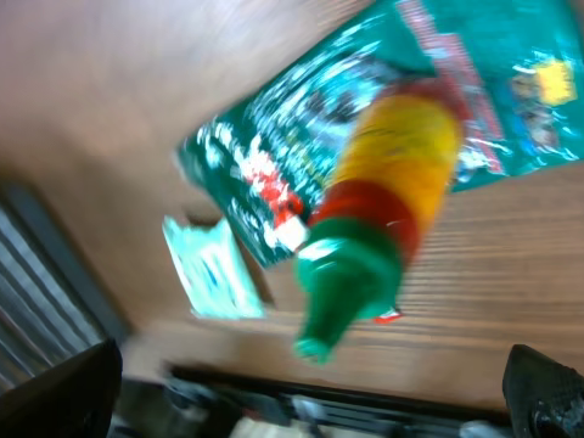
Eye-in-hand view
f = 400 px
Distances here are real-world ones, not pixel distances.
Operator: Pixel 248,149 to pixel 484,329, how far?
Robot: That's roughly 25 cm.
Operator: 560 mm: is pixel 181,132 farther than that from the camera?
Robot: no
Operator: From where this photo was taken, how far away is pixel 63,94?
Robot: It's 39 cm away.
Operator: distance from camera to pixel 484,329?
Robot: Depth: 33 cm.
